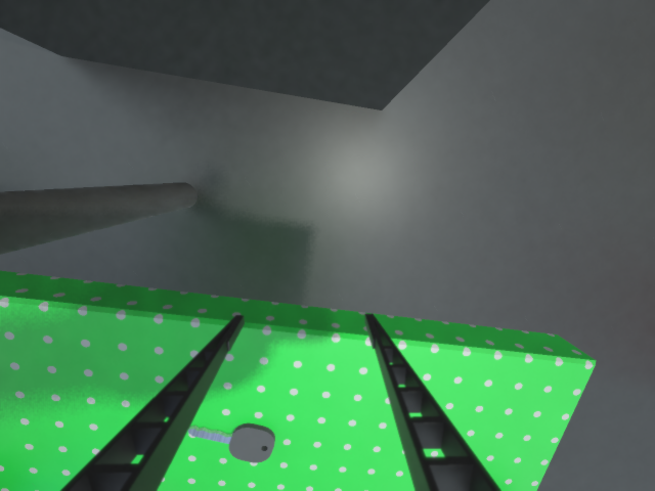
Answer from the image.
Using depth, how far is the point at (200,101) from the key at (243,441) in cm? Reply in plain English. They're about 99.7 centimeters apart.
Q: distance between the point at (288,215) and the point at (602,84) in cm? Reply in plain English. Approximately 116.4 centimeters.
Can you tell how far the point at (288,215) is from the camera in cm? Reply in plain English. That's 97.6 centimeters.
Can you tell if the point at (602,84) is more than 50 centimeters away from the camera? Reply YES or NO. YES
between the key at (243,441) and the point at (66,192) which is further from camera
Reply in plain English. My answer is the point at (66,192).
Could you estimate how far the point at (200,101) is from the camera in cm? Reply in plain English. Maybe 87.1 centimeters.
